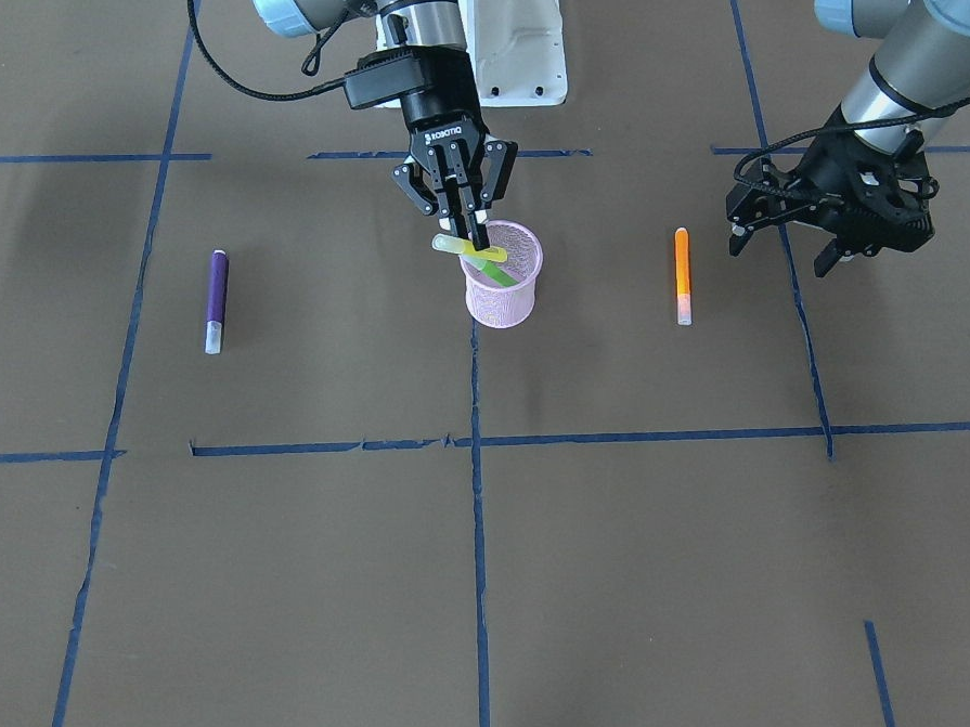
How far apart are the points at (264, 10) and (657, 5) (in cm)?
63.5
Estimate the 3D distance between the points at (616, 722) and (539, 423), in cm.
31.1
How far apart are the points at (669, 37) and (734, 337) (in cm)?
48.4
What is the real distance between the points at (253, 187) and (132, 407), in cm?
31.4
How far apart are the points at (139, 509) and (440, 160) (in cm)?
48.2
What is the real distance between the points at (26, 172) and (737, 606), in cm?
100.6
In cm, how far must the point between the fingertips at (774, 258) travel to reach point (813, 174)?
12.7
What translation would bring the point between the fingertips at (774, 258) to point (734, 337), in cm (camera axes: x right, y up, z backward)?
0.4, -7.6, -15.8
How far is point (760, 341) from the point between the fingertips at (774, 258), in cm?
17.7
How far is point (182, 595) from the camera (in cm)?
75.6
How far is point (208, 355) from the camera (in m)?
0.859
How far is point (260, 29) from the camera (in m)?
1.069
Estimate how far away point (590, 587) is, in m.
0.775
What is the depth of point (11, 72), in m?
1.012
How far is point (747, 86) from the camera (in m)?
1.064
